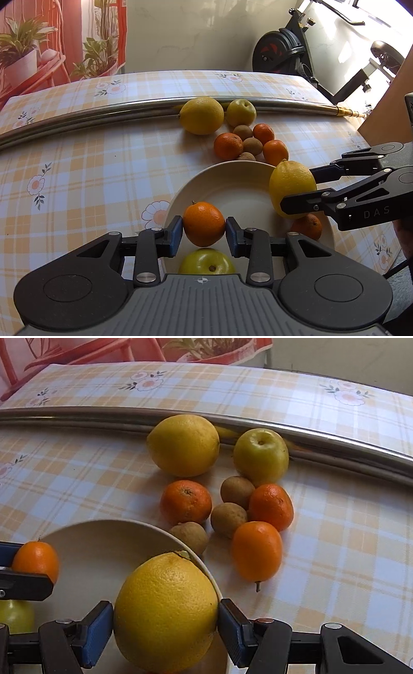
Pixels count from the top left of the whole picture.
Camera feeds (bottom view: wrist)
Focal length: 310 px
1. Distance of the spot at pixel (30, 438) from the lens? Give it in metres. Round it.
Estimated at 0.38 m.
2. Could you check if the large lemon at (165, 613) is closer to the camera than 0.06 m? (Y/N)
N
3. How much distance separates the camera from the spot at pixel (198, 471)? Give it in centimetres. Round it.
Depth: 26 cm.
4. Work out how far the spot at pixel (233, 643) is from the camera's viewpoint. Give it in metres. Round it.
About 0.10 m.
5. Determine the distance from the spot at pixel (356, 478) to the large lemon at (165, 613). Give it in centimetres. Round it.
Close to 22 cm.
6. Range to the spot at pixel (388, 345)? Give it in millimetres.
Around 1007 mm.
